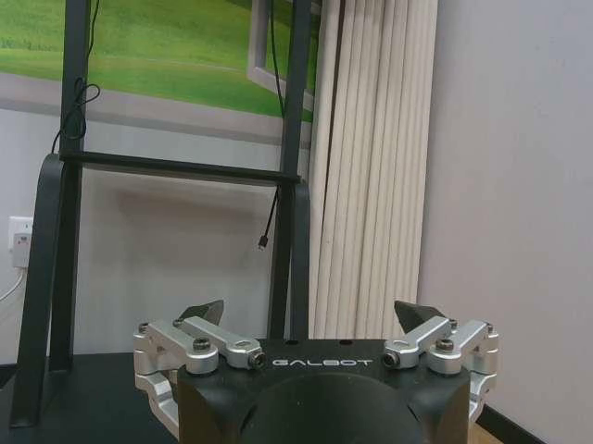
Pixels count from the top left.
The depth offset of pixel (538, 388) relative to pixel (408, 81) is -25 centimeters.
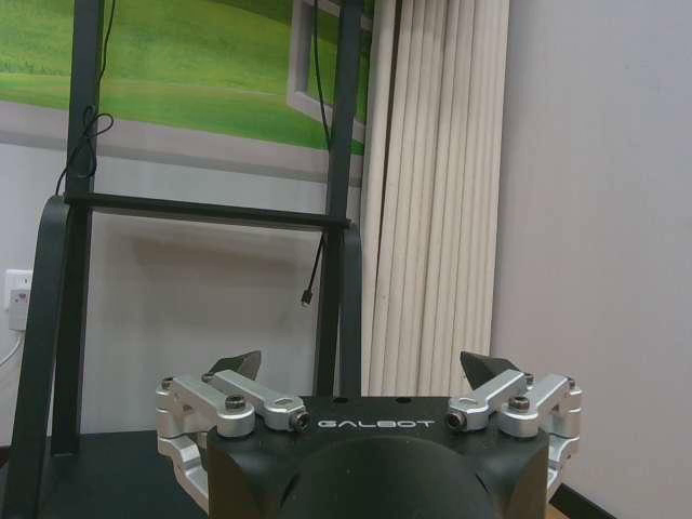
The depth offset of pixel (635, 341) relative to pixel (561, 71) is -17 centimeters.
